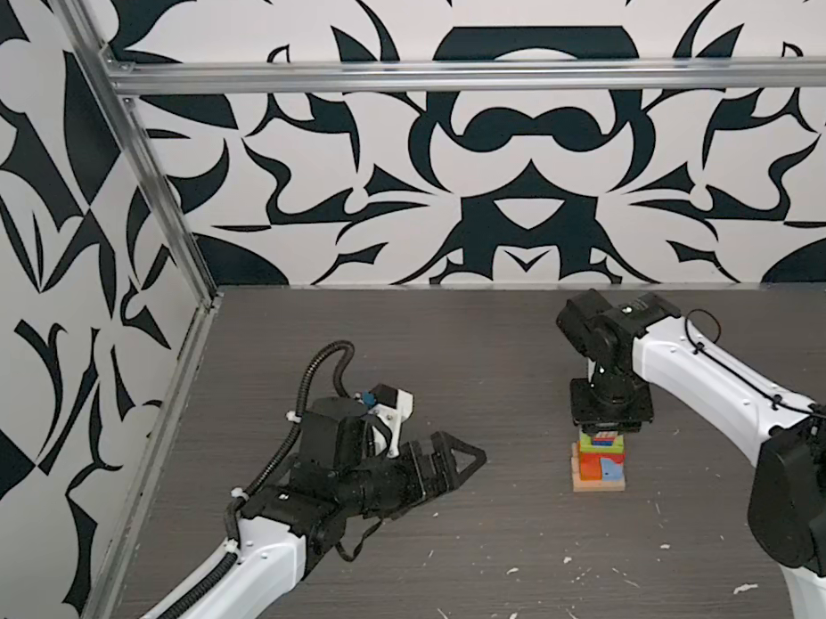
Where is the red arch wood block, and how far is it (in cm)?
(591, 465), 97.1 cm
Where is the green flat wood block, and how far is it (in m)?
(586, 443), 0.941 m
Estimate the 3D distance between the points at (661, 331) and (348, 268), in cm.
73.2
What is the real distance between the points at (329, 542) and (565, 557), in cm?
38.8
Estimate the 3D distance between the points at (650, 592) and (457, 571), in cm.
25.5
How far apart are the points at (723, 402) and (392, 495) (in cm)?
35.7
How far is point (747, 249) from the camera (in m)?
1.227
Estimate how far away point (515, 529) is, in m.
0.946
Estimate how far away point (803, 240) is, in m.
1.213
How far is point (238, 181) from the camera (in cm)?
111.2
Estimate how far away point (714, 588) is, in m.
0.886
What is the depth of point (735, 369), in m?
0.625
